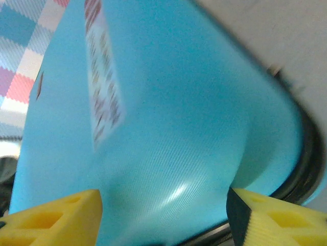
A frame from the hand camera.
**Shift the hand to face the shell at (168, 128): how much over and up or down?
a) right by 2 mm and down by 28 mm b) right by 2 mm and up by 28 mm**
b

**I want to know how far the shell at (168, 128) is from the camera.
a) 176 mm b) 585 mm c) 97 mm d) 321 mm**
c

